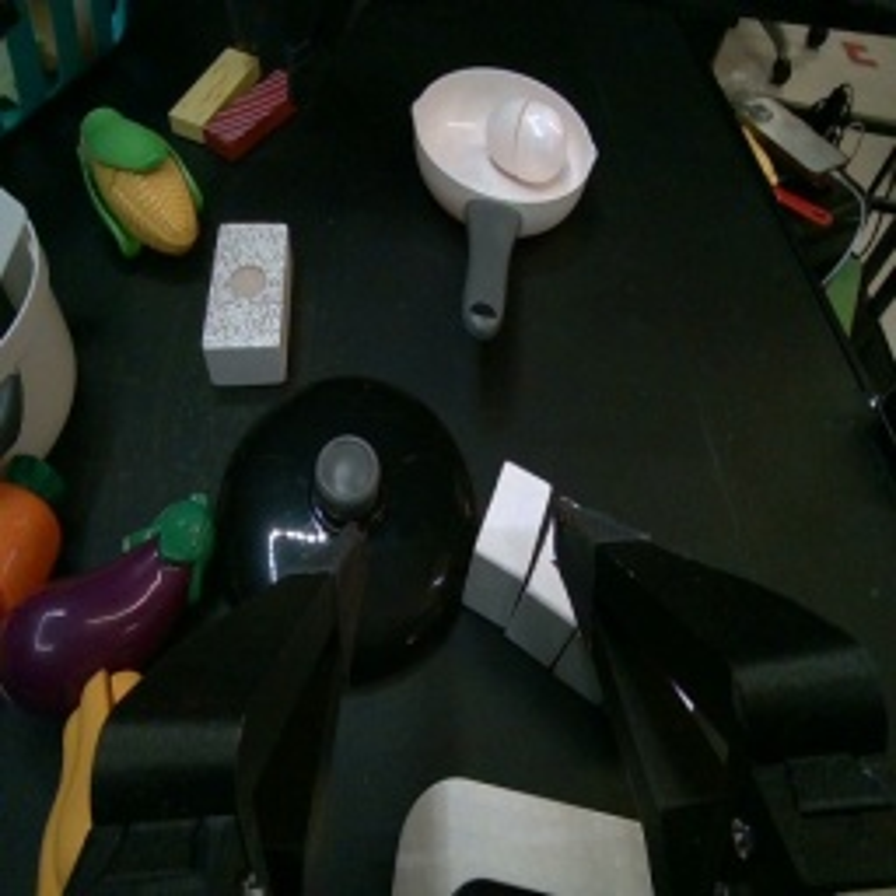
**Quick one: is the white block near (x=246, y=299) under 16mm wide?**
No

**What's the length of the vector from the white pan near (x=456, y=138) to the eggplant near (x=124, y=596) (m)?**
Roughly 0.302m.

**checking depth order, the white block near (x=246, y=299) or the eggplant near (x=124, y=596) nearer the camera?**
The eggplant, by the look of it.

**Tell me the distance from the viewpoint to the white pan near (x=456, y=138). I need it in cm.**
It's roughly 37.9cm from the lens.

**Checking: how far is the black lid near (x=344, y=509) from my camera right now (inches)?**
Looks like 8.4in.

